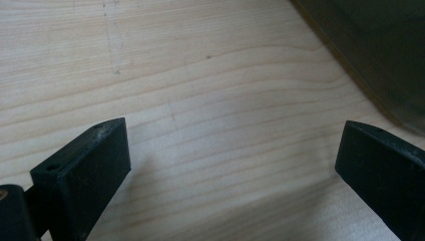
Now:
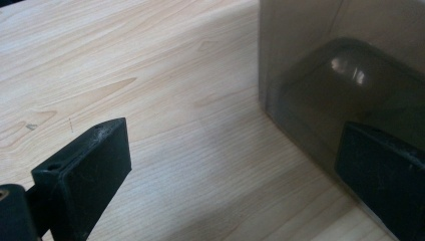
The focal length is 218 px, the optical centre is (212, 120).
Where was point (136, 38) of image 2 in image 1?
out of view
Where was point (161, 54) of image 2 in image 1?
out of view
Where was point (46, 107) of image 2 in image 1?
out of view
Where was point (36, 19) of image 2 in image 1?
out of view
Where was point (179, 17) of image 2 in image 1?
out of view
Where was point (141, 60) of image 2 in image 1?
out of view
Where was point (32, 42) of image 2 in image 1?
out of view
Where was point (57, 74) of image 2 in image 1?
out of view
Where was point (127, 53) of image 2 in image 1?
out of view
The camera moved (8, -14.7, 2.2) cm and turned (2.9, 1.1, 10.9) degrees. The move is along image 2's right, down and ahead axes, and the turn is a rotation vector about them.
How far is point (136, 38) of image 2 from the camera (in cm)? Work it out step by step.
In image 1: out of view, so can't triangulate
Depth ≈ 22.3 cm
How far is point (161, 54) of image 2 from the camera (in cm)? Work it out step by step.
In image 1: out of view, so can't triangulate
Depth ≈ 21.0 cm
